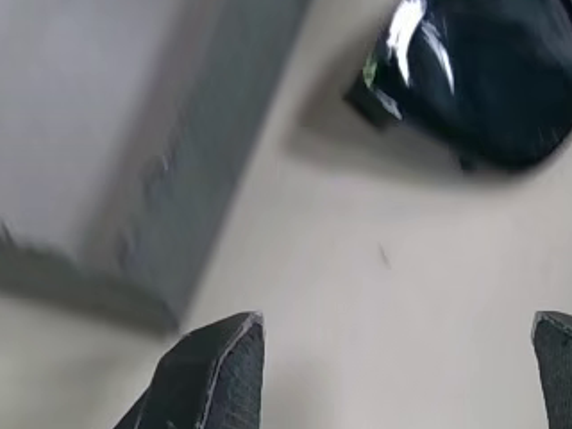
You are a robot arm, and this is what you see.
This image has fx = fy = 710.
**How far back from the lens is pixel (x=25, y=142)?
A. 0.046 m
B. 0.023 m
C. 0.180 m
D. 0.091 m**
C.

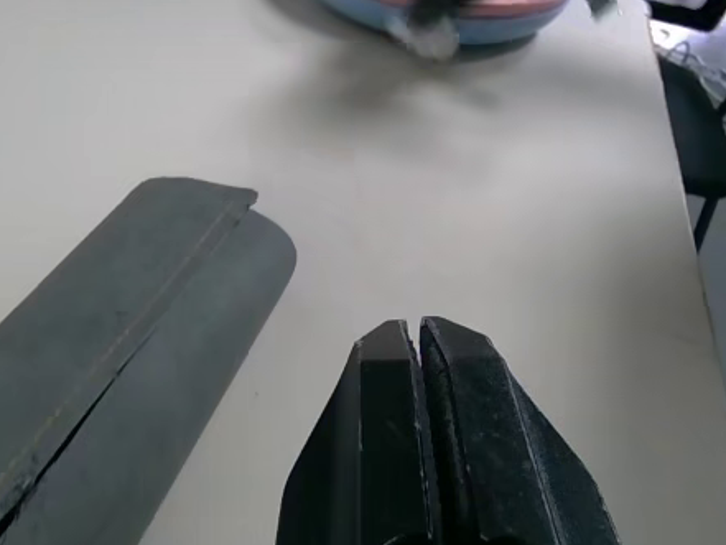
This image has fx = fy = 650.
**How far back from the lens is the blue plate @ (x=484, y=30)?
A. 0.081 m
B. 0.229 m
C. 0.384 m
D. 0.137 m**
C.

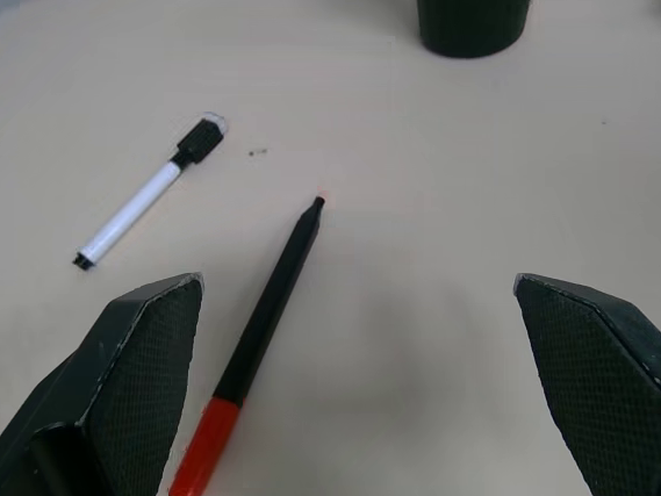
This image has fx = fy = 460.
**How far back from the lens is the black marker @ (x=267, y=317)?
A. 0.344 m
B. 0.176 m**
B.

